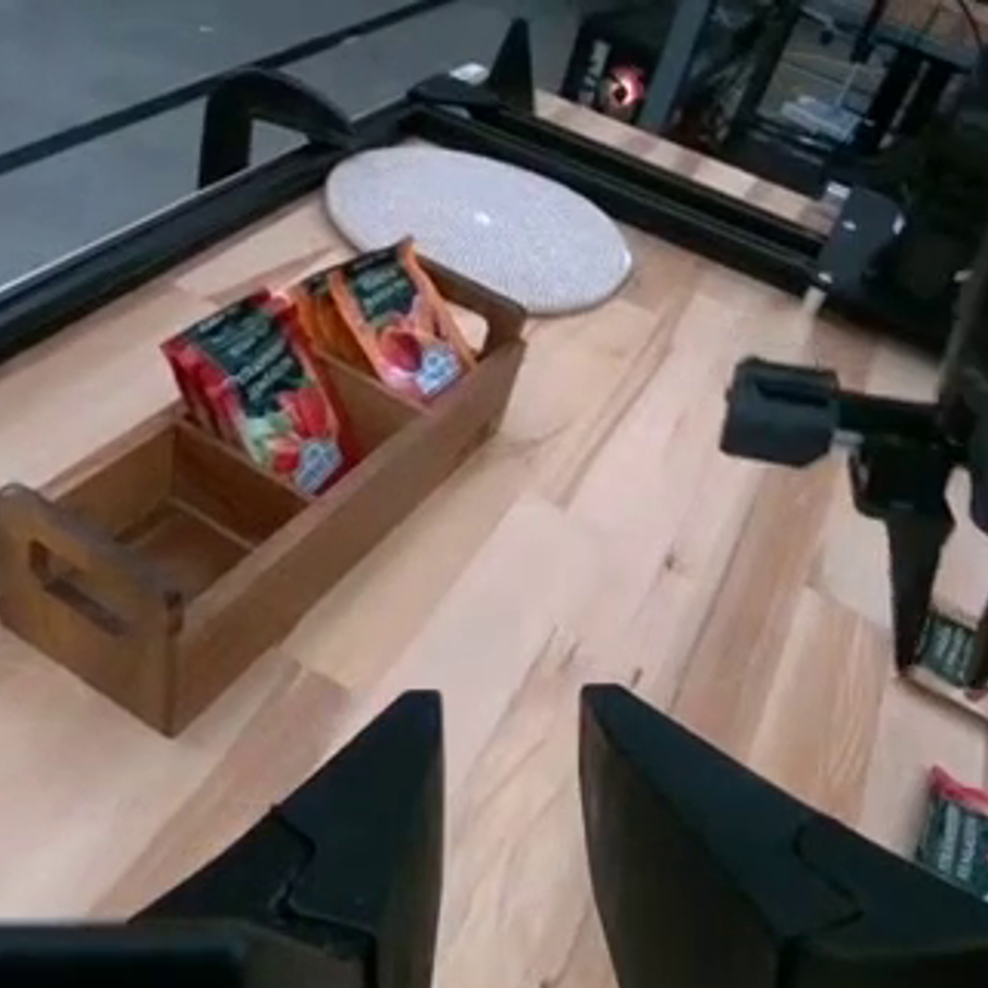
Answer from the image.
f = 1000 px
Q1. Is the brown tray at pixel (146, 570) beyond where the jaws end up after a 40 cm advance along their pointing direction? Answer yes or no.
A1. No.

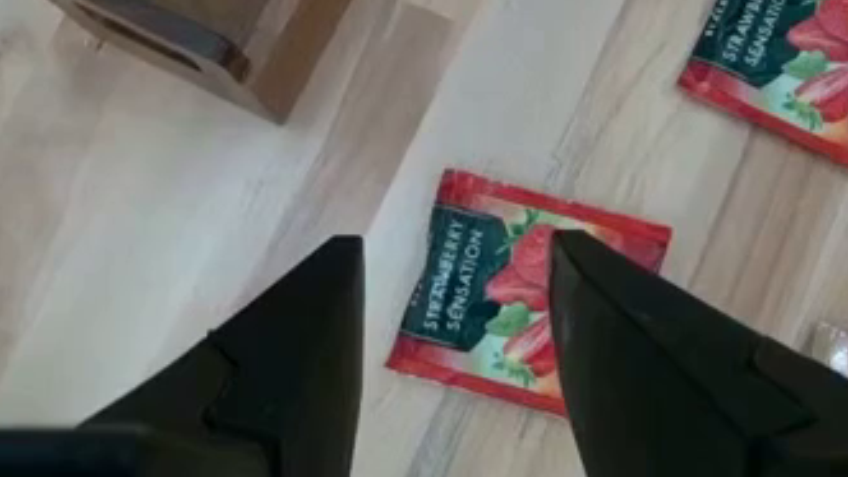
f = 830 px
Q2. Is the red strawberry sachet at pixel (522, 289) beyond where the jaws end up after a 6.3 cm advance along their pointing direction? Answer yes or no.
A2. Yes.

